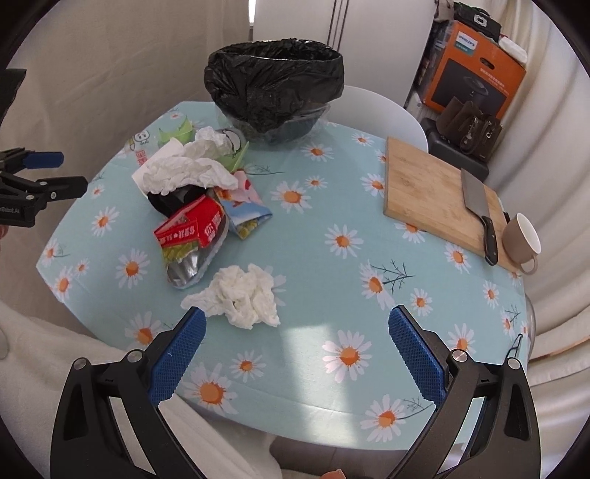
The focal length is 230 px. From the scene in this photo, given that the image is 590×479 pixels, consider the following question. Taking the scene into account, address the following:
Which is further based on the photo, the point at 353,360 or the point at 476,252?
the point at 476,252

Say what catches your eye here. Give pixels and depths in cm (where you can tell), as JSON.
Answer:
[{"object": "wooden cutting board", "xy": [435, 195], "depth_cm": 37.0}, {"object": "black bag", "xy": [275, 85], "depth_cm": 26.8}, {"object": "lone tissue ball", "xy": [243, 295], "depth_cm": 22.5}, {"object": "red snack wrapper", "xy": [192, 232], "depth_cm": 26.7}, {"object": "cleaver", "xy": [479, 210], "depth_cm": 36.1}, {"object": "brown mug", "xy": [522, 236]}]

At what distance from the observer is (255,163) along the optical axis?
15.01 inches

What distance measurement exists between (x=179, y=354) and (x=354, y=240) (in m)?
0.277

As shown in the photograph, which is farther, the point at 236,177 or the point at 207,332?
the point at 236,177

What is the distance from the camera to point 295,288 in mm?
272

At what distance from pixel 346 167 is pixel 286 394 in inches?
14.82

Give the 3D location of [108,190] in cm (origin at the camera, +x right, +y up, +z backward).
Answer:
(-36.4, 10.7, -32.6)

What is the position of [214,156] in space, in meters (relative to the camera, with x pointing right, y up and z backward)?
(-0.116, 0.129, -0.300)

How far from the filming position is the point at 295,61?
0.242 meters

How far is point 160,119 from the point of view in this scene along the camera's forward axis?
0.464m

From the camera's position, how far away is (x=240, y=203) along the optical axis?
0.986 ft

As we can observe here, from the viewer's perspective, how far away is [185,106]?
19.88 inches

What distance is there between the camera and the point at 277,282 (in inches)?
10.76

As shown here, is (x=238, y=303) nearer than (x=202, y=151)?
Yes

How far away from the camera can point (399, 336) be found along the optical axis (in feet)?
0.321

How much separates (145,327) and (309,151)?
1.317 feet

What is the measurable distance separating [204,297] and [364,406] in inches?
8.71
